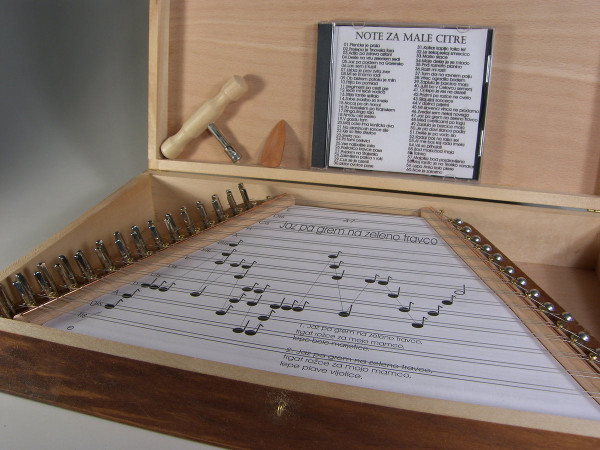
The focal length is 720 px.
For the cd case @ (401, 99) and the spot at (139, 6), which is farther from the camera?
the spot at (139, 6)
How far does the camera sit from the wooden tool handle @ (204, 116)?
61.2 cm
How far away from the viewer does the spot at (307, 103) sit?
61.3 cm
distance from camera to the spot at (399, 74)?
58.6 cm
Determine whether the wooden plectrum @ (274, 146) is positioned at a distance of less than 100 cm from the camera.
yep
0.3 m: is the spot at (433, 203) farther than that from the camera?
yep
